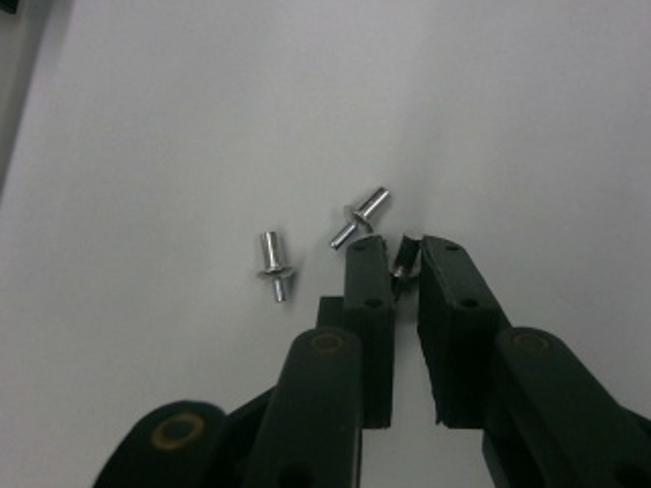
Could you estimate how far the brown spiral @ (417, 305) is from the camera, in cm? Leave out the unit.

Can't see any brown spiral

is there a small metal rivet here
Return a boolean.

True

